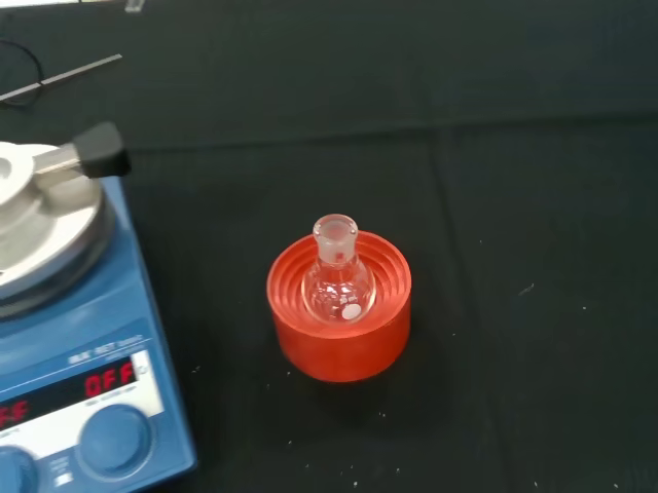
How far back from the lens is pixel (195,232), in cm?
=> around 51.7 cm
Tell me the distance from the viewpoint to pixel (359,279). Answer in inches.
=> around 15.8 in
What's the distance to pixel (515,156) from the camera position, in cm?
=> around 55.3 cm
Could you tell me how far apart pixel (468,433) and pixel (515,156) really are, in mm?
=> around 271 mm
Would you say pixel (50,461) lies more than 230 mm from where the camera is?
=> yes
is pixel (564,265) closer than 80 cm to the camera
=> yes
